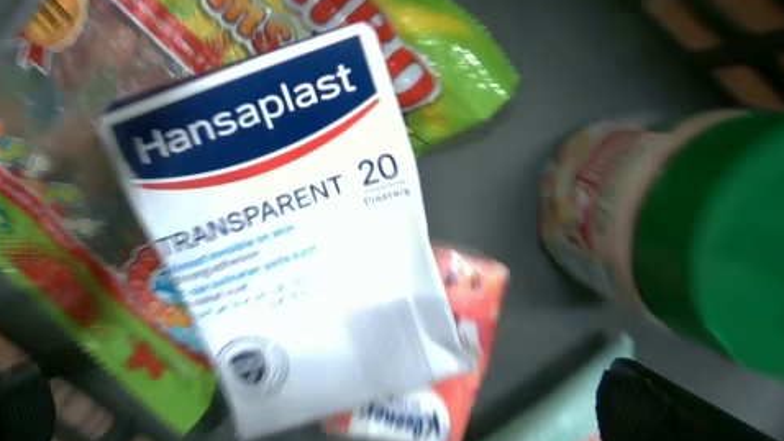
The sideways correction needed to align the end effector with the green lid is 9.8 cm to the right.
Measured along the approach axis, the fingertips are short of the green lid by 3.8 cm.
